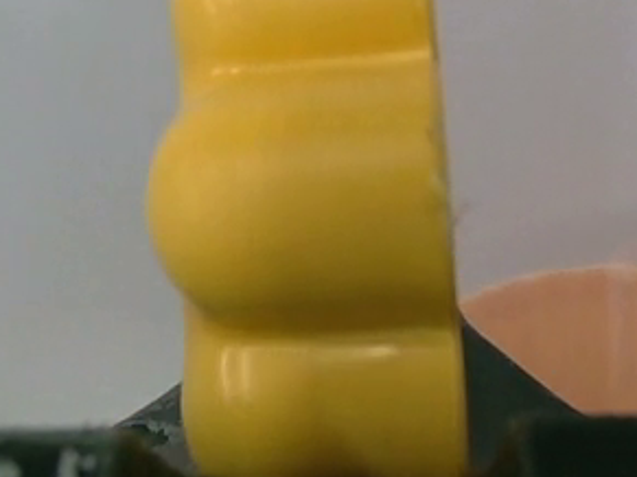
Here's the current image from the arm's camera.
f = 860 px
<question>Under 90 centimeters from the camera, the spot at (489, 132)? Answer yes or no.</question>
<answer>yes</answer>
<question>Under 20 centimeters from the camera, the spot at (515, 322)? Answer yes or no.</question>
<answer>no</answer>
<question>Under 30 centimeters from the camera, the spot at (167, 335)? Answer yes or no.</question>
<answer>no</answer>
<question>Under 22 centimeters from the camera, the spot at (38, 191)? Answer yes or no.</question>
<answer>no</answer>
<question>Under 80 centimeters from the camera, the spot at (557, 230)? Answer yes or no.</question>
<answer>yes</answer>
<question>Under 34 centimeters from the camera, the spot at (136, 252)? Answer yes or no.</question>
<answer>no</answer>
